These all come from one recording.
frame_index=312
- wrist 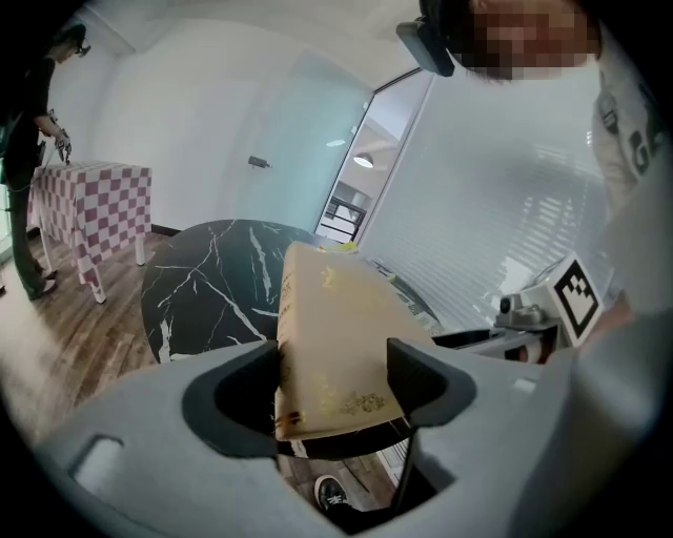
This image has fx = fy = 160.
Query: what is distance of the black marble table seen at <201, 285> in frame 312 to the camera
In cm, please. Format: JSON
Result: {"answer_cm": 20.8}
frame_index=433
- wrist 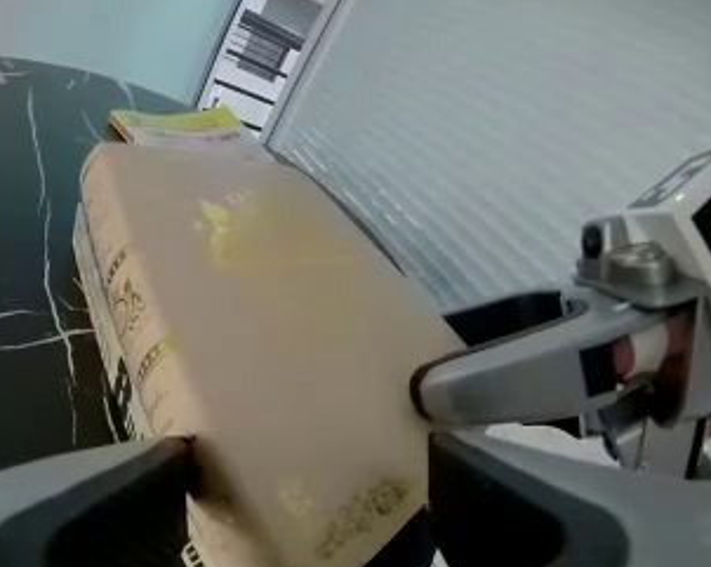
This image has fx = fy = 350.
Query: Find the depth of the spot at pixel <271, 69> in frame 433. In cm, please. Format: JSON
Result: {"answer_cm": 181.2}
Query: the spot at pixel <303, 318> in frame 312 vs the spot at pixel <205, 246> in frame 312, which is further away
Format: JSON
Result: {"answer": "spot at pixel <205, 246> in frame 312"}
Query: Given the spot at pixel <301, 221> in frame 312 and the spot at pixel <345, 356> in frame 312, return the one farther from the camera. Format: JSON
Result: {"answer": "spot at pixel <301, 221> in frame 312"}
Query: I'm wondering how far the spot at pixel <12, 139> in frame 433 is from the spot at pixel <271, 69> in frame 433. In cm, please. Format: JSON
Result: {"answer_cm": 193.9}
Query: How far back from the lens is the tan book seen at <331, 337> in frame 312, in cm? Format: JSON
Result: {"answer_cm": 9.8}
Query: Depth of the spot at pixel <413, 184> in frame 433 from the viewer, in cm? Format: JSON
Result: {"answer_cm": 52.3}
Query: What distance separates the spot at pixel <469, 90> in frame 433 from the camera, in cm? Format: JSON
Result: {"answer_cm": 45.8}
